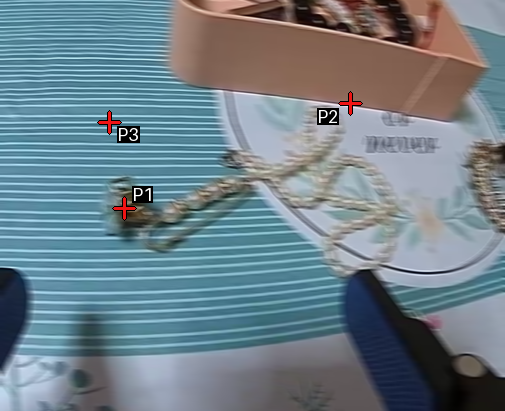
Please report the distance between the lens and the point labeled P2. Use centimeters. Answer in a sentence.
In this image, the depth of the point labeled P2 is roughly 23.3 centimetres.
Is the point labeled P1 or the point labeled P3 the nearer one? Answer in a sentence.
Comparing how far the point labeled P1 and the point labeled P3 are from the camera, the nearer is the point labeled P1.
